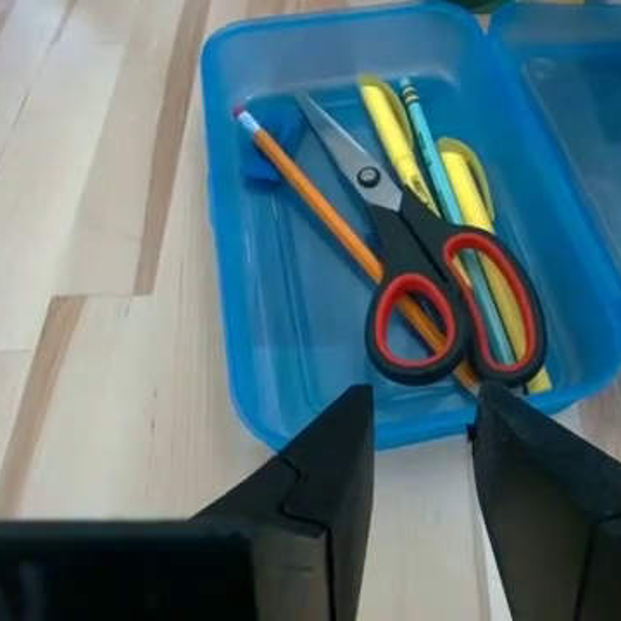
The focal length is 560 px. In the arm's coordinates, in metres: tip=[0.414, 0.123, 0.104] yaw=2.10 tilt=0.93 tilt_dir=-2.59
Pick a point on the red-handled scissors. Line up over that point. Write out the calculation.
Red-handled scissors: pixel (442, 301)
Where the gripper would land: (402, 527)
Offset right in the picture ≈ 0.017 m
Offset up in the picture ≈ 0.080 m
Picture right, in the arm's axes = (cos(yaw), sin(yaw)) = (cos(2.10), sin(2.10)) = (-0.505, 0.863)
Picture up, in the arm's axes = (-sin(yaw), cos(yaw)) = (-0.863, -0.505)
Move = offset right × picture right + offset up × picture up = 0.017 × (-0.505, 0.863) + 0.080 × (-0.863, -0.505) = (-0.078, -0.026) m
New position = tip + move = (0.414, 0.123) + (-0.078, -0.026) = (0.336, 0.097) m
Length of the move = √((-0.078)² + (-0.026)²) = 0.082 m
Already lined up (within 0.02 m)? 0.082 ≥ 0.02, so no
